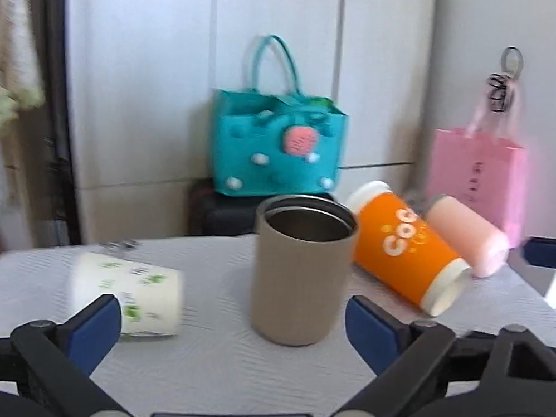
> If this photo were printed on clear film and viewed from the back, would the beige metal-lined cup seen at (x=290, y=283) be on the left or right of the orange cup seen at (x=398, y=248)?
right
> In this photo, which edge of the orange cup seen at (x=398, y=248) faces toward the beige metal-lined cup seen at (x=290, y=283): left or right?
left
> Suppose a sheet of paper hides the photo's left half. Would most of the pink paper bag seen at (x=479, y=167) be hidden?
no
